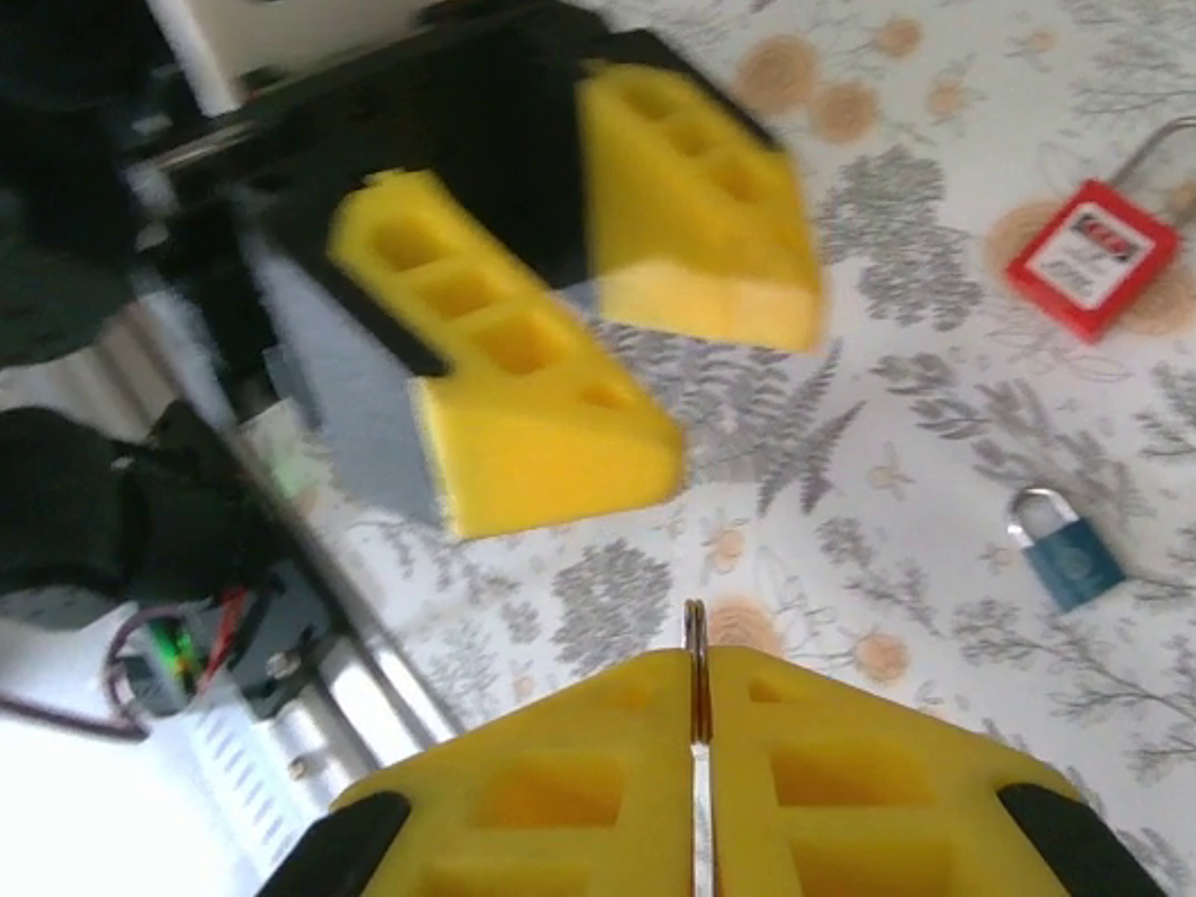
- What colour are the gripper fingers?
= Yellow
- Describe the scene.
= Two padlocks lie on a white surface patterned with grey plants and orange-toned circles. A robot gripper with yellow fingers is open on the left, and another pair of yellow fingers is at the bottom, closed around a thin metallic item.
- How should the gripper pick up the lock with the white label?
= Close the fingers on opposite sides of its rigid body and lift it straight up.
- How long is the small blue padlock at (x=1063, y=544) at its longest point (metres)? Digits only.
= 0.042
